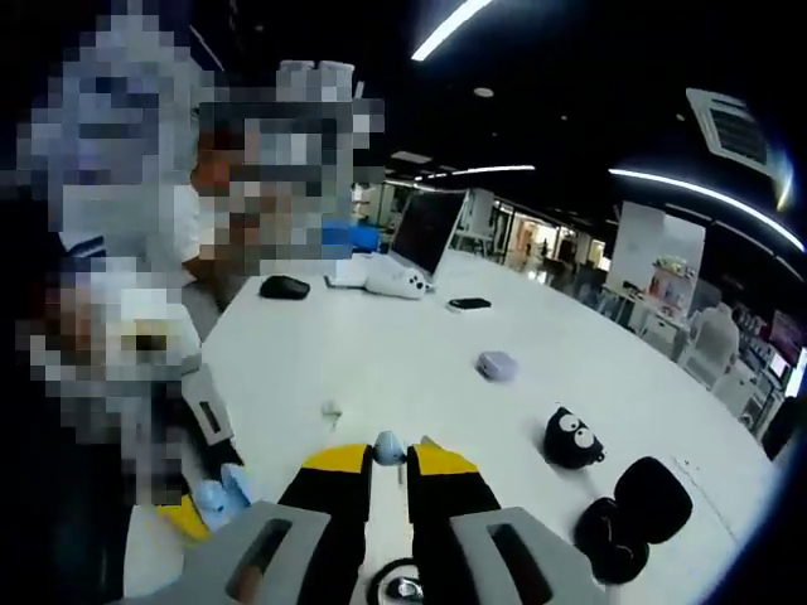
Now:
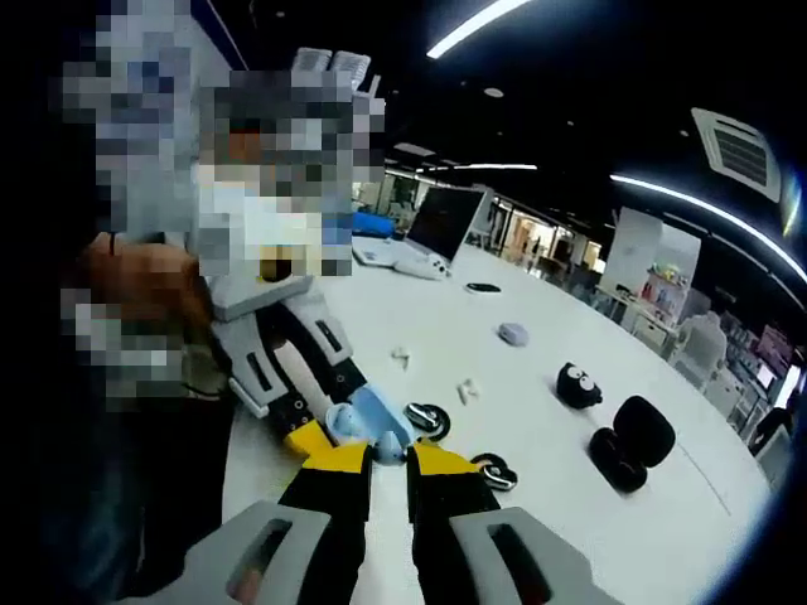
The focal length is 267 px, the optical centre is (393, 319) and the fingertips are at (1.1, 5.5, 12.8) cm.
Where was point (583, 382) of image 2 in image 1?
[579, 437]
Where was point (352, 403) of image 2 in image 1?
[222, 483]
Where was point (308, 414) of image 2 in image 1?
[187, 491]
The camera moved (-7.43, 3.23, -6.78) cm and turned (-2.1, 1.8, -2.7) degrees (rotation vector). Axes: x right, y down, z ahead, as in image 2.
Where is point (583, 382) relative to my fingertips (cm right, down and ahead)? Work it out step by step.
In image 1: (579, 437)
Lens distortion: too large to triangulate
Depth ~ 26.6 cm
Right of the camera ~ 23.7 cm
Down from the camera ~ 8.0 cm
Offset = (right, down, depth) - fingertips = (23.7, 8.0, 26.6) - (1.1, 5.5, 12.8) = (22.6, 2.5, 13.8) cm
Between the fingers? no
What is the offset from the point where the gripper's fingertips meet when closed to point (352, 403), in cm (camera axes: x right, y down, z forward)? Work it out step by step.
In image 1: (222, 483)
Lens distortion: too large to triangulate
Depth ~ 15.9 cm
Right of the camera ~ -2.6 cm
Down from the camera ~ 5.3 cm
Offset = (right, down, depth) - fingertips = (-2.6, 5.3, 15.9) - (1.1, 5.5, 12.8) = (-3.7, -0.2, 3.1) cm
Between the fingers? no
